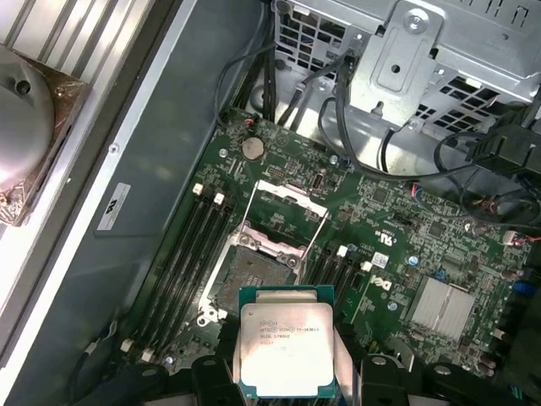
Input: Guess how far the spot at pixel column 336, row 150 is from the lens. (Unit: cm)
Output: roughly 29.2 cm
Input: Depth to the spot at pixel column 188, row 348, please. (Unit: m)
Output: roughly 0.295 m
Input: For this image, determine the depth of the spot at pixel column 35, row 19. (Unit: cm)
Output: roughly 34.8 cm
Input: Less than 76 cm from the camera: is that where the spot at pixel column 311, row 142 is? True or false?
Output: true
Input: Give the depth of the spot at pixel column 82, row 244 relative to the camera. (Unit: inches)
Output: roughly 6.4 in
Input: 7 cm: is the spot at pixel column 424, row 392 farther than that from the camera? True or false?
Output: true
